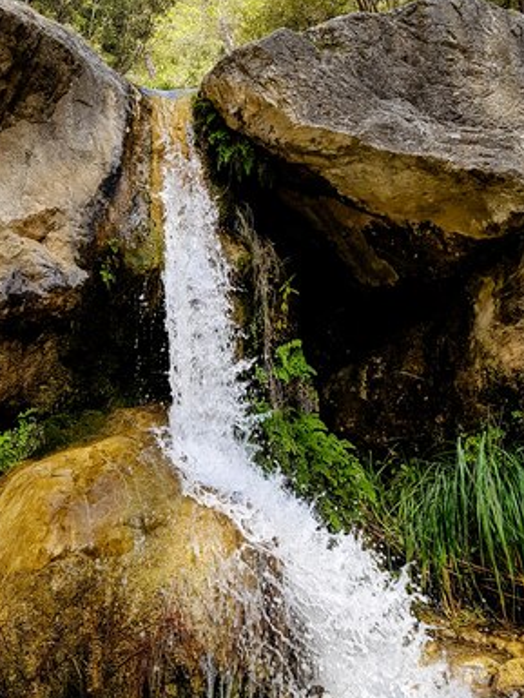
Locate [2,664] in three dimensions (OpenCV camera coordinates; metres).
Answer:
(-1.09, 1.32, 2.74)

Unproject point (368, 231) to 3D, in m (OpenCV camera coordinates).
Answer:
(0.76, -0.85, 4.50)

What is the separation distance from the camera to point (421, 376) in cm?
473

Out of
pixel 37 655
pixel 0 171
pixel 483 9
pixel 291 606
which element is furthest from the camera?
pixel 483 9

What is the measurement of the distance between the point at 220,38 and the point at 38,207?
17.3 meters

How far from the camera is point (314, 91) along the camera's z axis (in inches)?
169

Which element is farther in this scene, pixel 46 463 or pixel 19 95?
pixel 19 95

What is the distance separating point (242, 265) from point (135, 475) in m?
2.07

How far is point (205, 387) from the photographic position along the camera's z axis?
4.51 meters

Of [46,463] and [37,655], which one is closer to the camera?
[37,655]

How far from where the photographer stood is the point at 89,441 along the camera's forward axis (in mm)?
3763

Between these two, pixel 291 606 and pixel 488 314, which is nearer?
pixel 291 606

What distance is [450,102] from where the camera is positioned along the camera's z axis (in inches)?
170

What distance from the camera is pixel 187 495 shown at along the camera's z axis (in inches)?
135

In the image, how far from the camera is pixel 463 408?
14.7ft

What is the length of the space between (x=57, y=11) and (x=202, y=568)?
45.3 feet

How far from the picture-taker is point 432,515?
4.04 m

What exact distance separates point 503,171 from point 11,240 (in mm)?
3079

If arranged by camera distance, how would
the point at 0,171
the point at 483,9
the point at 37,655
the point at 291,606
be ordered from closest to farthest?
1. the point at 37,655
2. the point at 291,606
3. the point at 0,171
4. the point at 483,9

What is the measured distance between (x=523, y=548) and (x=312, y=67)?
3359 millimetres

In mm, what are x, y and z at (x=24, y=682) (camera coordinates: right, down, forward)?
(-994, 1379, 2729)

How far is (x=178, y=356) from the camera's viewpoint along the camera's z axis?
4570 millimetres

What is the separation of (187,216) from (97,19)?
1202 centimetres
